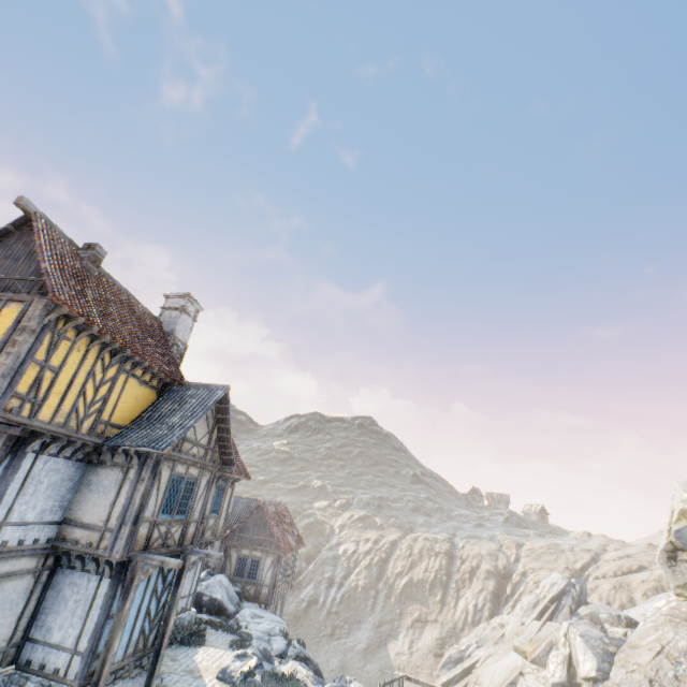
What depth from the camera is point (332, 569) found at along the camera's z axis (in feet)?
164

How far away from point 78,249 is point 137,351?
13.3ft

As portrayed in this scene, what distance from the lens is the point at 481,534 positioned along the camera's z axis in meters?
67.7

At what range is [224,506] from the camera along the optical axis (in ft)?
58.1

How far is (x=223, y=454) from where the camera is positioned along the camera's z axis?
14930 mm

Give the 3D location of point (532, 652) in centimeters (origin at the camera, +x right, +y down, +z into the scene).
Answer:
(1640, 2671, 2973)

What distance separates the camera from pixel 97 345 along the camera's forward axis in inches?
417

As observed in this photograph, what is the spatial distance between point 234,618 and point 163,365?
14.6 metres

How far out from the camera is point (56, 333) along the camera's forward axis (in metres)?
9.22

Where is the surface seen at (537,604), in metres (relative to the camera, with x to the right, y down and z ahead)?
(19.44, 26.23, 34.47)

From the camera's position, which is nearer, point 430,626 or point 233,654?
point 233,654

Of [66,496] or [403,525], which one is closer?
[66,496]

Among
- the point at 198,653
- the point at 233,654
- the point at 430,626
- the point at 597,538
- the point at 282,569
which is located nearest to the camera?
the point at 233,654

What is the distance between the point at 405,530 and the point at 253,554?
163ft

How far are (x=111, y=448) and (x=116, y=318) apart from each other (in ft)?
14.2

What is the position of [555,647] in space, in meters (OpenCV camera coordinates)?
(16.98, 24.38, 27.52)

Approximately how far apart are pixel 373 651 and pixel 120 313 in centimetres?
4368

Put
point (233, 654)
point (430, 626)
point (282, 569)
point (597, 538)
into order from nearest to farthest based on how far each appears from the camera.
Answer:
1. point (233, 654)
2. point (282, 569)
3. point (430, 626)
4. point (597, 538)

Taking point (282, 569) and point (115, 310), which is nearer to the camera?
point (115, 310)

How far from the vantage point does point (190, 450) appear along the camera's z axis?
508 inches

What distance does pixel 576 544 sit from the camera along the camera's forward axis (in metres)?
59.9

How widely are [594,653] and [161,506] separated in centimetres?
3288

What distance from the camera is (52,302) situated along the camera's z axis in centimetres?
891
